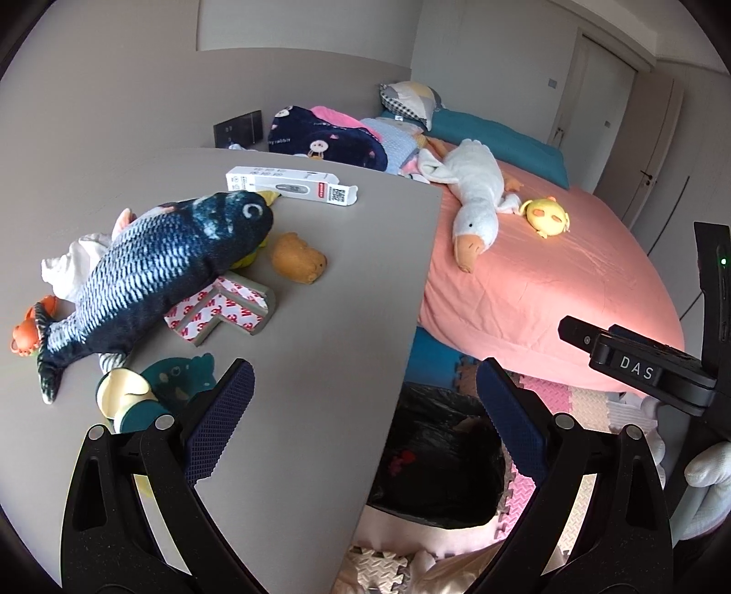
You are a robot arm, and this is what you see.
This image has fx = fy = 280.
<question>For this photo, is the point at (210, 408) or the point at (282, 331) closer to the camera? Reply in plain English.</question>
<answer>The point at (210, 408) is the nearer one.</answer>
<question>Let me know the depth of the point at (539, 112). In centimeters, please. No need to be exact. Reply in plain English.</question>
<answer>I'd say 203 cm.</answer>
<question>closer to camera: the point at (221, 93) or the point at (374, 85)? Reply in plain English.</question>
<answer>That's the point at (221, 93).</answer>
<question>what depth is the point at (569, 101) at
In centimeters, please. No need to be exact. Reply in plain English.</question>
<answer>241 cm from the camera.</answer>
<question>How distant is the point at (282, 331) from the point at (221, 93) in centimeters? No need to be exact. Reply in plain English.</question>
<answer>I get 58 cm.</answer>
